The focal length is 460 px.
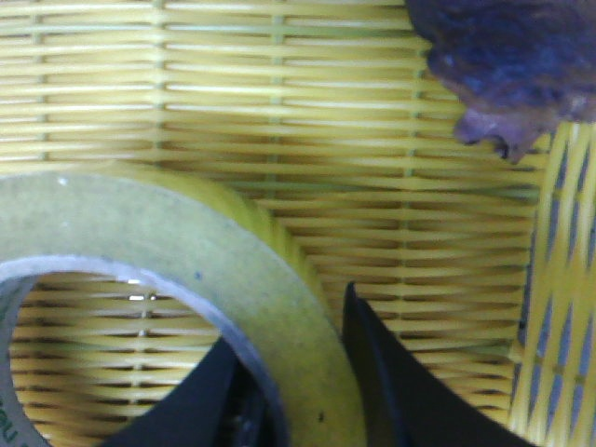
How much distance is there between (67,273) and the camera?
0.14 metres

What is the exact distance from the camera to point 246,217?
9.7cm

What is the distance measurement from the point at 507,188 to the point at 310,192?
5.5 centimetres

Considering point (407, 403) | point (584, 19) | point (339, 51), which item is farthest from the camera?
point (339, 51)

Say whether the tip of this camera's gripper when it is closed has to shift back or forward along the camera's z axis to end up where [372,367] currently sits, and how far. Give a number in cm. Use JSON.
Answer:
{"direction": "back", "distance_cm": 3.2}

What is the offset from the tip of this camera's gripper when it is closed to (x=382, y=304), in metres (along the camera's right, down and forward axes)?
(0.022, -0.005, 0.018)

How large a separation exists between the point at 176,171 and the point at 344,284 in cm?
5.8

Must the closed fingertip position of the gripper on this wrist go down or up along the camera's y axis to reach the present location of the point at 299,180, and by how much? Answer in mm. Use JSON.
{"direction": "up", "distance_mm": 41}

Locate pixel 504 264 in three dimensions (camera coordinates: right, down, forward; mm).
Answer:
(60, 15, 132)

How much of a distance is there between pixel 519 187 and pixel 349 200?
47 millimetres

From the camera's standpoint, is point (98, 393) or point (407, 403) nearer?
point (407, 403)

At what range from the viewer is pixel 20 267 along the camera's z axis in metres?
0.08

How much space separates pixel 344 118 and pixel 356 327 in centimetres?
5.8

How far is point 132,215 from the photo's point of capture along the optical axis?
0.08m

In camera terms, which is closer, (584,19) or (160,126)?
(584,19)

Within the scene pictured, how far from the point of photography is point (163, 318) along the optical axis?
0.447 ft

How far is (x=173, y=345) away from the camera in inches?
5.40

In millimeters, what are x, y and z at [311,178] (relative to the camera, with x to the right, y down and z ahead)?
(5, -10, 131)

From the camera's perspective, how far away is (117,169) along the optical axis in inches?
3.72

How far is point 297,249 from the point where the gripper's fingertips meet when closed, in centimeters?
2.4

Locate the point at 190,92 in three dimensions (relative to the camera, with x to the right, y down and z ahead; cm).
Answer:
(-2.9, -3.3, 12.7)

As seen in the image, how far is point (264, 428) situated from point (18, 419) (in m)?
0.07

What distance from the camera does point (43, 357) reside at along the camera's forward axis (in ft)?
0.45

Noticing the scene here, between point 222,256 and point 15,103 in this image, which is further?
point 15,103

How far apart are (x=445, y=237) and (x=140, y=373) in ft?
0.32

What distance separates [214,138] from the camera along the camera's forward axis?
0.424 feet

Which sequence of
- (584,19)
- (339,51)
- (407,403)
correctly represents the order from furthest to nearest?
(339,51), (584,19), (407,403)
